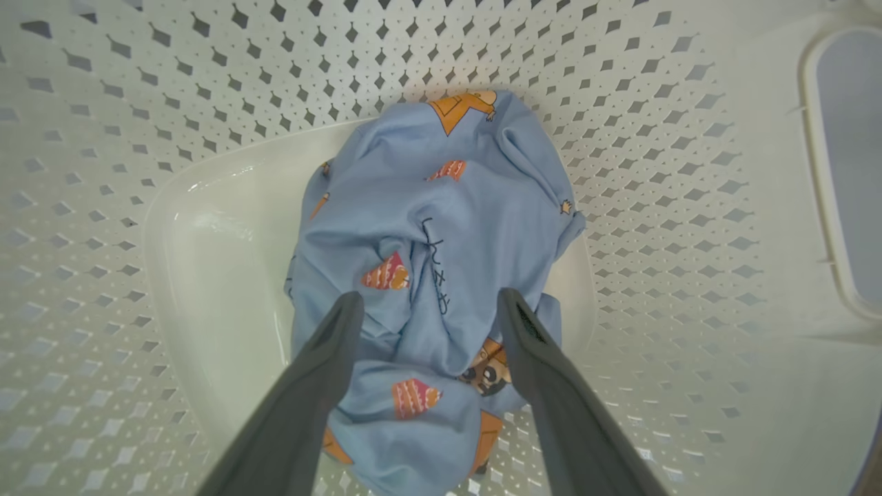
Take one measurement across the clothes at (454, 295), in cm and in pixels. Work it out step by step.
Physical size ≈ 12.5 cm
Opposite edges: (290, 262), (560, 317)
Size in pixels = √((560 - 290)² + (317 - 262)²) = 276 px
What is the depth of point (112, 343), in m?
0.129
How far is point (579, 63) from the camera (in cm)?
14.9
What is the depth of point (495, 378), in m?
0.154
